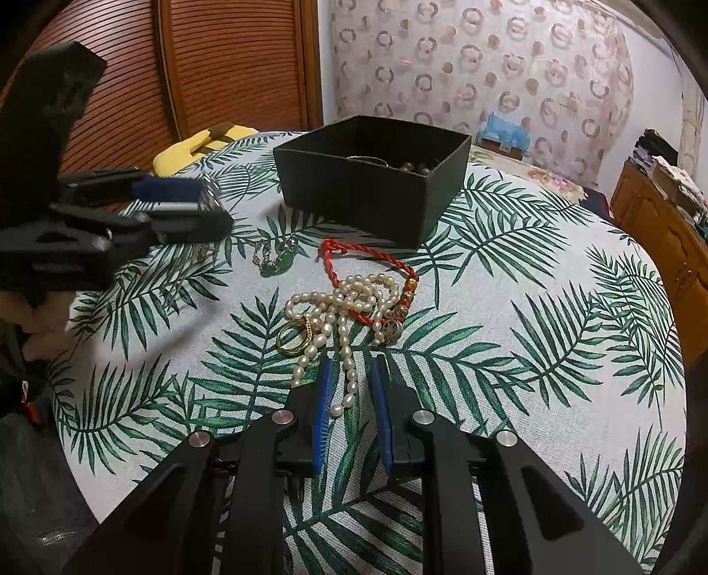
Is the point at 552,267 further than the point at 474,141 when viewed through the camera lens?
No

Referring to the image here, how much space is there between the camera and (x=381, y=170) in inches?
5.99

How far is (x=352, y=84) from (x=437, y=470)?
8.008 ft

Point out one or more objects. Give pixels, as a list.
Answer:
- pearl necklace (348,305)

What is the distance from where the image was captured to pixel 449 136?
0.21m

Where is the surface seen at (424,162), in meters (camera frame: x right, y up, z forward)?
(0.072, 0.136, 0.244)

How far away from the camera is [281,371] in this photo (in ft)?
0.43

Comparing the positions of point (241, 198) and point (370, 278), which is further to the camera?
point (241, 198)

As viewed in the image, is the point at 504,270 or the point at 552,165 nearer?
the point at 504,270

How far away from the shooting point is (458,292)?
159 millimetres

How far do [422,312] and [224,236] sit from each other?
115mm

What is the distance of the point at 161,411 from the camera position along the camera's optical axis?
11.3cm

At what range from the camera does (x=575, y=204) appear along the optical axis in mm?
228

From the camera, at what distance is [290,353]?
0.449 feet

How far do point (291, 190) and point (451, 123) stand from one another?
2.03 meters

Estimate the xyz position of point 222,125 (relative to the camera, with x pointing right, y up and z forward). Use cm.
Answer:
(-37.5, 49.7, 60.3)

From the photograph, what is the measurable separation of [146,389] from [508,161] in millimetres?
1433

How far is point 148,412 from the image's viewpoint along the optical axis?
11.2 cm
